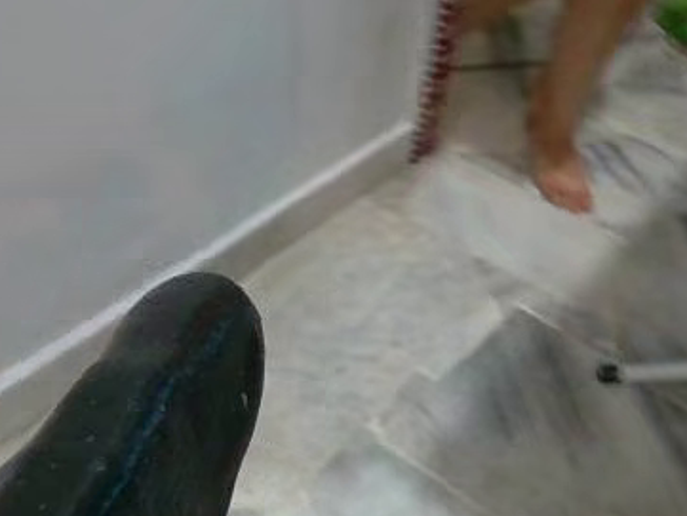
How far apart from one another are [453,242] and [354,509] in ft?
1.543

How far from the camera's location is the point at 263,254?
1119mm

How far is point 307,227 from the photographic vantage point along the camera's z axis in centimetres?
117.2

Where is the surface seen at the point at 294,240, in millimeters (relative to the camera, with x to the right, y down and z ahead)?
(-69, -24, 1162)

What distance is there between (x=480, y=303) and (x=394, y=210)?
0.729 ft

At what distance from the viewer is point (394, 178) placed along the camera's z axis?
50.87 inches

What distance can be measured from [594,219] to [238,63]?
0.679 metres

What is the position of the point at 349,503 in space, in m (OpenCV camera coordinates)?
(0.008, 0.287, 0.896)

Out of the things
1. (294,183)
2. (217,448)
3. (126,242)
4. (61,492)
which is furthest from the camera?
(294,183)

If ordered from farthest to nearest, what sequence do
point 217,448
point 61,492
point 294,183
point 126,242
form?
point 294,183 > point 126,242 > point 217,448 > point 61,492

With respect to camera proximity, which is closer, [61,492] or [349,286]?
[61,492]

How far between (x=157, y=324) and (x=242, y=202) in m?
0.968

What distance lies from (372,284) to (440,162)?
0.318m

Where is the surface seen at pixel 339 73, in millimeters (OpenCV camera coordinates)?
(-2, -245, 1050)

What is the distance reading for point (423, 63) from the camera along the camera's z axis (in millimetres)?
1193

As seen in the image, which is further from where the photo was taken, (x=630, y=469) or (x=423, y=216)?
(x=423, y=216)

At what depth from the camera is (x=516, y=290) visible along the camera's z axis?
1.154 metres

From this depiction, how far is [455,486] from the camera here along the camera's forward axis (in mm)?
918

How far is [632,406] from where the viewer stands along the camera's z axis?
1013 millimetres

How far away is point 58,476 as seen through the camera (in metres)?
0.064

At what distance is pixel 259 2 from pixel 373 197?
446mm

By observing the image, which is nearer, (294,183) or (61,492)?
(61,492)

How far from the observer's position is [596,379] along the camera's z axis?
1042 millimetres
